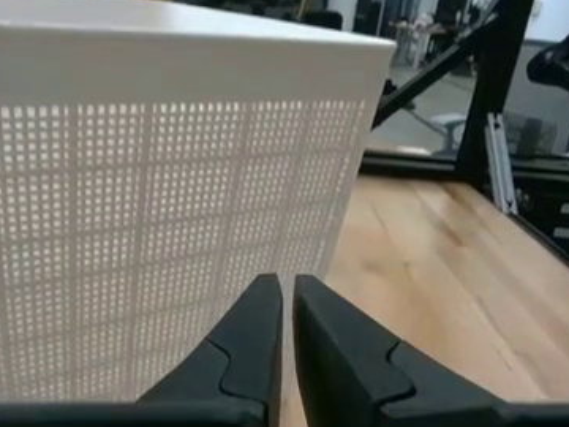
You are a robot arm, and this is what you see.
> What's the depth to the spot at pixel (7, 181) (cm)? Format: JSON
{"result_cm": 14.0}
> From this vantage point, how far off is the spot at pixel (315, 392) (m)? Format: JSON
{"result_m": 0.084}
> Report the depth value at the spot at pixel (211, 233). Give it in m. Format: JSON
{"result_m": 0.195}
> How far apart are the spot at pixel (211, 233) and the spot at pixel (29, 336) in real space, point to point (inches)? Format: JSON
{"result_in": 2.9}
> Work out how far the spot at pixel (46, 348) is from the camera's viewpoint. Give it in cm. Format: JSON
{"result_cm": 17.1}
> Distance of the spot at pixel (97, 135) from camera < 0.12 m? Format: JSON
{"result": false}
